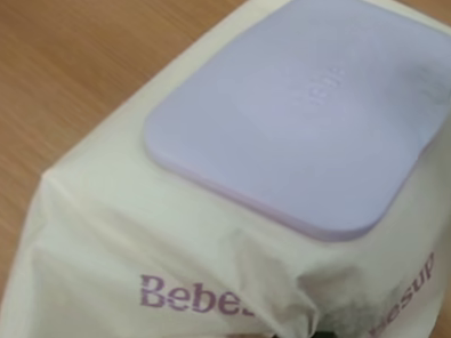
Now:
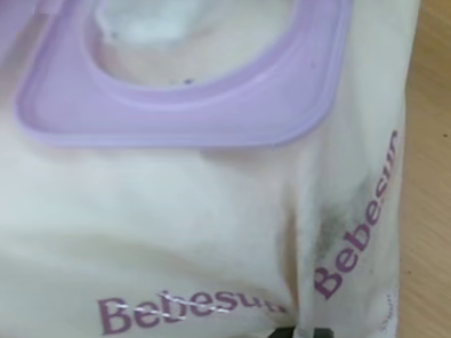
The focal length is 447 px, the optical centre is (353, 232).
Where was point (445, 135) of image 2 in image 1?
hidden
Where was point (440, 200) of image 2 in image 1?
hidden
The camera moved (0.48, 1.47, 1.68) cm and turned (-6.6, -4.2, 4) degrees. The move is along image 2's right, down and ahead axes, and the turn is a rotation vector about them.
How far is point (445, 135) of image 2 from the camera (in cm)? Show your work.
Same point in image 1: hidden, so can't triangulate
Depth by eye: about 19.8 cm
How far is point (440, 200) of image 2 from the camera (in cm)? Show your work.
Same point in image 1: hidden, so can't triangulate
Depth by eye: about 18.3 cm
